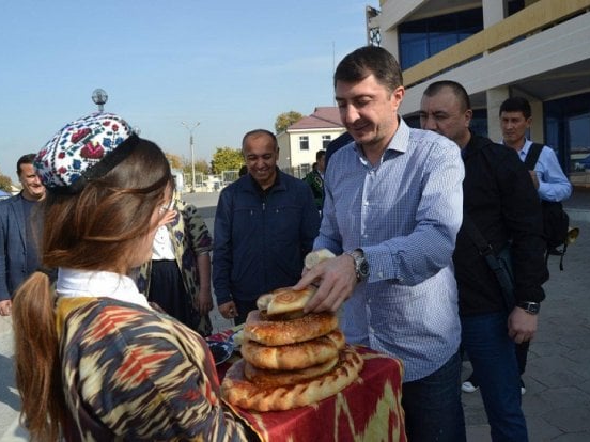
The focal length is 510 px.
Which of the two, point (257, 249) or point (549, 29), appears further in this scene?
point (549, 29)

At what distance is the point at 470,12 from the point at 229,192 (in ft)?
75.5

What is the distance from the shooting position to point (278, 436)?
4.48ft

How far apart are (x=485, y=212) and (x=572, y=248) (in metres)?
8.98

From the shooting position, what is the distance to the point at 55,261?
1324 millimetres

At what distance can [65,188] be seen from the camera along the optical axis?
1.30 m

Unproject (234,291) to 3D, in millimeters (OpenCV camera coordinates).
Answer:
(-487, 574, 4171)

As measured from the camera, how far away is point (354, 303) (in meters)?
2.24

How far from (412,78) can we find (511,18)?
7.41 m

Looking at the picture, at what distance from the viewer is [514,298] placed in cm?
275

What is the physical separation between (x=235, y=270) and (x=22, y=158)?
2479mm

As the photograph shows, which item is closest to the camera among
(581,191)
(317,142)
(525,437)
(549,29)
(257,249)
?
(525,437)

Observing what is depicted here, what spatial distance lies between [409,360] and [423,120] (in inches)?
69.1

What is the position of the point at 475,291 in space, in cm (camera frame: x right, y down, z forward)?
(98, 39, 277)

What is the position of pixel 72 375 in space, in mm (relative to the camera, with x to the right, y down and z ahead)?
(-508, 353, 1188)

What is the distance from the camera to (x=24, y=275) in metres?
4.72

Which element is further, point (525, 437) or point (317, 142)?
point (317, 142)

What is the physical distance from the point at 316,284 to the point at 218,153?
251 ft

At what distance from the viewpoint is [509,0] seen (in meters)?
19.9

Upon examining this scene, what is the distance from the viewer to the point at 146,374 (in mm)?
1155

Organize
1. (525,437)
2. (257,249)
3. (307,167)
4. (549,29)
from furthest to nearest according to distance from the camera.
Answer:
1. (307,167)
2. (549,29)
3. (257,249)
4. (525,437)

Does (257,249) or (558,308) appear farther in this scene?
(558,308)

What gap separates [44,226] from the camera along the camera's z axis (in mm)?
1348
